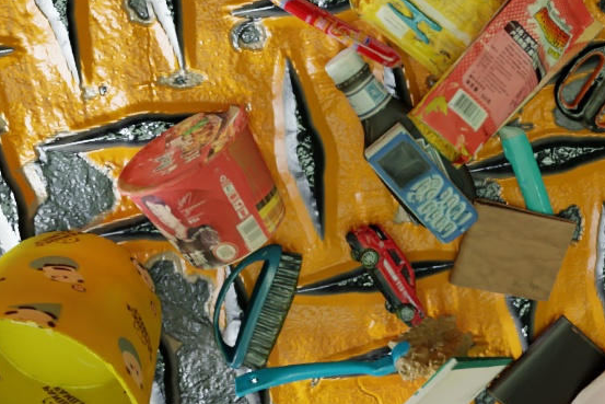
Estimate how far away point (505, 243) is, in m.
1.05
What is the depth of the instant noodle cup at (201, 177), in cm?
95.3
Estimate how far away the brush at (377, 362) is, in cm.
103.6
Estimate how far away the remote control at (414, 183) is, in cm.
97.9
